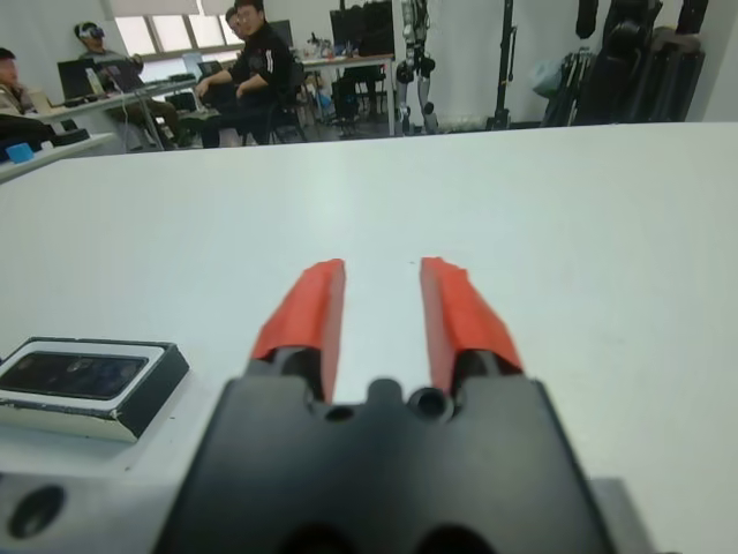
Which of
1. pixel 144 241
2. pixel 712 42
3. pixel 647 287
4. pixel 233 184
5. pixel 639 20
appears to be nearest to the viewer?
pixel 647 287

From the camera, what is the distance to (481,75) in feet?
8.863

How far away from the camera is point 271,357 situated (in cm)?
7.4

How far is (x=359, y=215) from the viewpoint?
0.362 metres

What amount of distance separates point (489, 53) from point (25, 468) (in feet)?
10.797

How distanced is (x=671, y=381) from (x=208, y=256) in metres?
0.342

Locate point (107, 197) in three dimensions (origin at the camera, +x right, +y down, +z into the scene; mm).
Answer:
(-394, -146, 493)

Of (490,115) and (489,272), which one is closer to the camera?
(489,272)

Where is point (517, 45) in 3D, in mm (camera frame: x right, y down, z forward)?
(1014, -1875, 2527)

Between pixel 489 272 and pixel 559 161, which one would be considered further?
pixel 559 161

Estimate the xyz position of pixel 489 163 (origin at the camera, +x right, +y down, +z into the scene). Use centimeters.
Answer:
(14.7, -18.3, 46.4)

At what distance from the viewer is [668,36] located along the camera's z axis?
1815 millimetres

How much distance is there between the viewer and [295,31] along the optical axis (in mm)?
3017

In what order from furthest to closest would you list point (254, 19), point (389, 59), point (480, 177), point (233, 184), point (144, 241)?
1. point (389, 59)
2. point (254, 19)
3. point (233, 184)
4. point (480, 177)
5. point (144, 241)

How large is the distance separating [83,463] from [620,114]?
7.494 feet

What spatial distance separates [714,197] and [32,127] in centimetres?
150.2

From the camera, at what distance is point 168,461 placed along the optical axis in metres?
0.154

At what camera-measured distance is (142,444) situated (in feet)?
0.534

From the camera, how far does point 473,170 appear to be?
17.57 inches

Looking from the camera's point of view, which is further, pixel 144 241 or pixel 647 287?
pixel 144 241

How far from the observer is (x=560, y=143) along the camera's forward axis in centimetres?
50.9

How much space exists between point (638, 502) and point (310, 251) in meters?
0.268

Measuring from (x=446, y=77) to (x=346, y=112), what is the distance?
91.1cm
